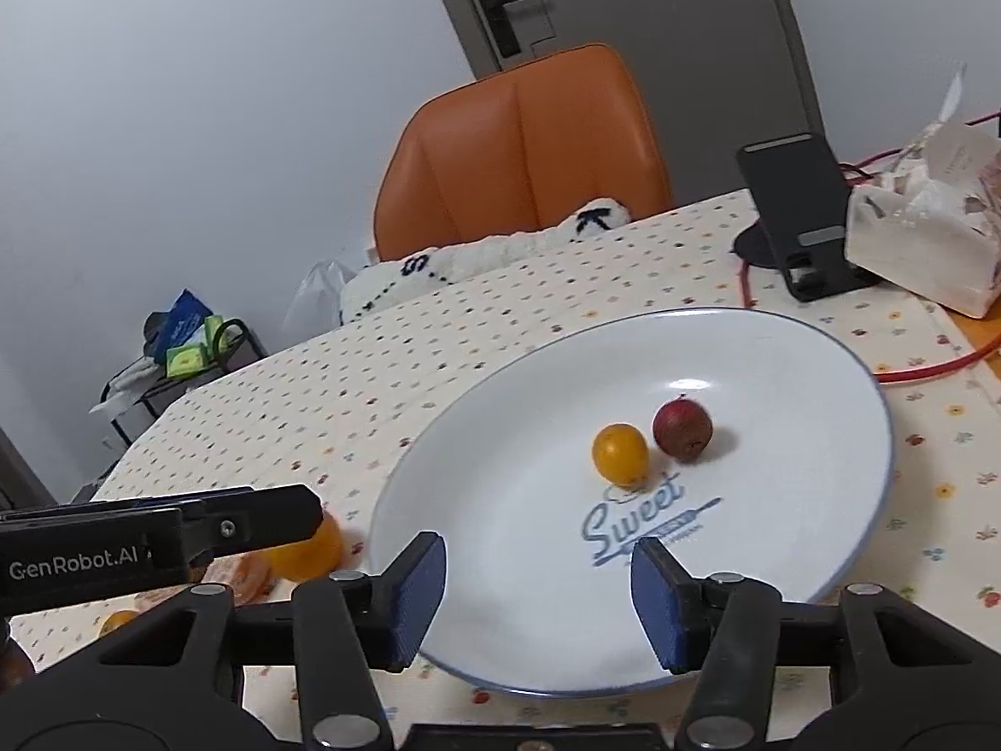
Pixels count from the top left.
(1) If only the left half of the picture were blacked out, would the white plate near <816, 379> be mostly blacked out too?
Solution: No.
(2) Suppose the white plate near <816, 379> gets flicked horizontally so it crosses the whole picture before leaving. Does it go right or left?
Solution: Left.
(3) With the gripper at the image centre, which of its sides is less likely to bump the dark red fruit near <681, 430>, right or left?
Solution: Left.
